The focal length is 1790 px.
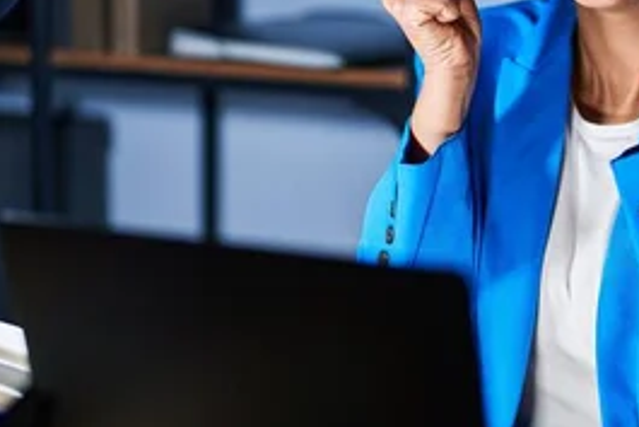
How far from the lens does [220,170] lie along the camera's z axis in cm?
287

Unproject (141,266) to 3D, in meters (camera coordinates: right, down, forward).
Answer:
(-0.10, 0.03, 1.00)

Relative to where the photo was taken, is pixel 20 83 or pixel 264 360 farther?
pixel 20 83

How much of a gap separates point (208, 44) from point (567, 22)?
2.86 ft

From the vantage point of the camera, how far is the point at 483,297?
1.61m

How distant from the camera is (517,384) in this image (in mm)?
1568

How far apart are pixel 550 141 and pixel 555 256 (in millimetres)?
108

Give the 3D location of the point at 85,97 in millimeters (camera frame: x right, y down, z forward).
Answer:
(-388, -192, 2975)

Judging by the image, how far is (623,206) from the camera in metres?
1.47

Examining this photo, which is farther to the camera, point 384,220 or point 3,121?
point 3,121

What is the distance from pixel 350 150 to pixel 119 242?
5.72ft

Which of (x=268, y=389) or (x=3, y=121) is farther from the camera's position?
(x=3, y=121)

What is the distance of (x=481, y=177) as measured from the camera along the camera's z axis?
1643mm

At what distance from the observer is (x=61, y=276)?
1041mm

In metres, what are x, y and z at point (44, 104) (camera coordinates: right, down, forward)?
(-0.40, -0.16, 2.60)

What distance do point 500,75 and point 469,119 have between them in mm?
56

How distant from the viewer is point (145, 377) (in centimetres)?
103

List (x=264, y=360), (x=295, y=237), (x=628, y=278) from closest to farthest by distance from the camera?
(x=264, y=360) < (x=628, y=278) < (x=295, y=237)

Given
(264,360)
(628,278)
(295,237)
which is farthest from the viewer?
(295,237)

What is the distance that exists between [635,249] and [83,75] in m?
1.32

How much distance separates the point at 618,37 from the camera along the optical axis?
1681 mm

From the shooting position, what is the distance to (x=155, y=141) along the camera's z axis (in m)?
2.92

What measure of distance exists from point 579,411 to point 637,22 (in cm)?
37
